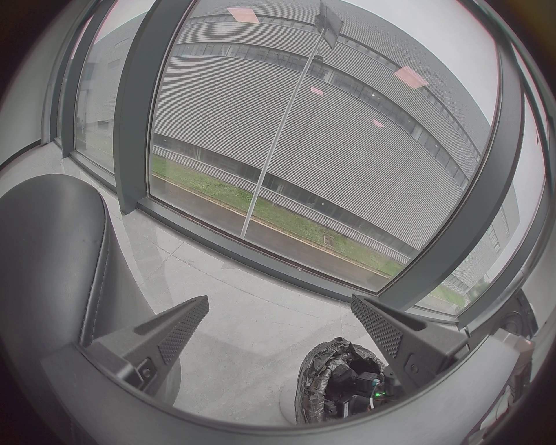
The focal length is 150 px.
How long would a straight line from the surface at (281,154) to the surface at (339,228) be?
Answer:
352 mm
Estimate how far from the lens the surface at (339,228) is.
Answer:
562 mm
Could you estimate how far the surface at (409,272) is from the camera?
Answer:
559 mm
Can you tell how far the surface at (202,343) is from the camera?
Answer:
327 mm
